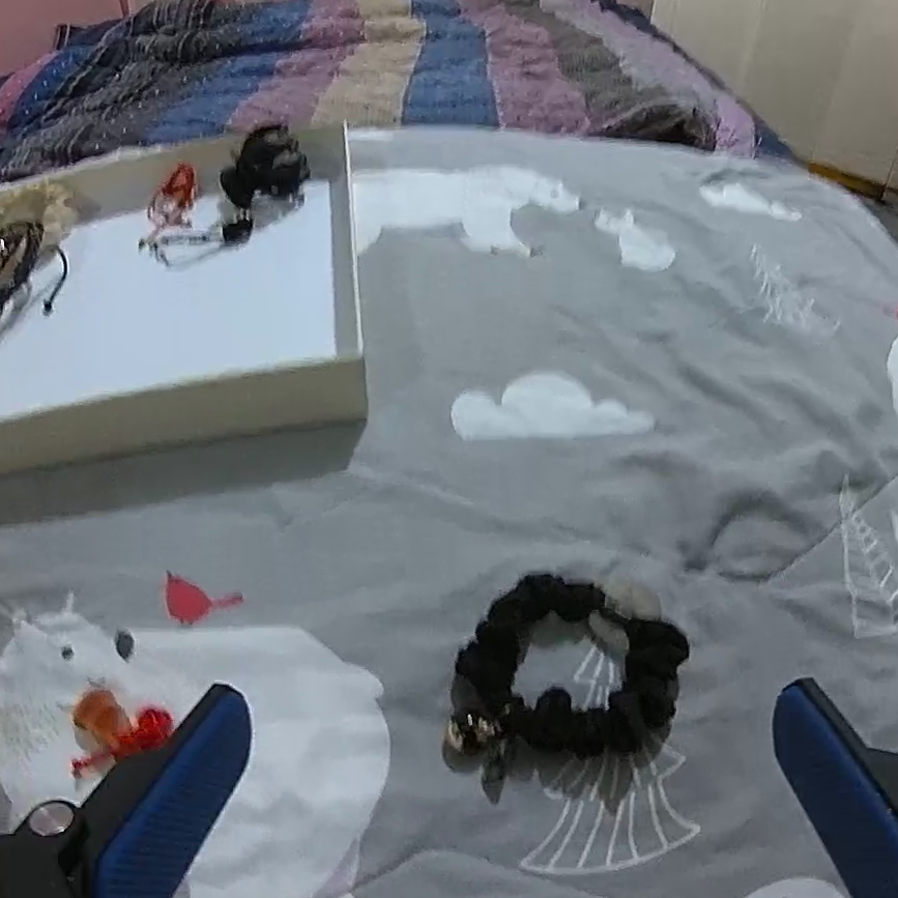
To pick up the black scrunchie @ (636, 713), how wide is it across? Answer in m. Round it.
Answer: My estimate is 0.07 meters.
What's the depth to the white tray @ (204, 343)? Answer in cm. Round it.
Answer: The camera is 27 centimeters from the white tray @ (204, 343).
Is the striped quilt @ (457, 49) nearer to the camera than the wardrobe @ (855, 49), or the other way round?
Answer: The striped quilt, I think.
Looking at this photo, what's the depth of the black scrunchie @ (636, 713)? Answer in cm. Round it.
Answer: Approximately 17 centimeters.
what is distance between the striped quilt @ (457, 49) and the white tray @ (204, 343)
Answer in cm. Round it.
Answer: About 134 centimeters apart.
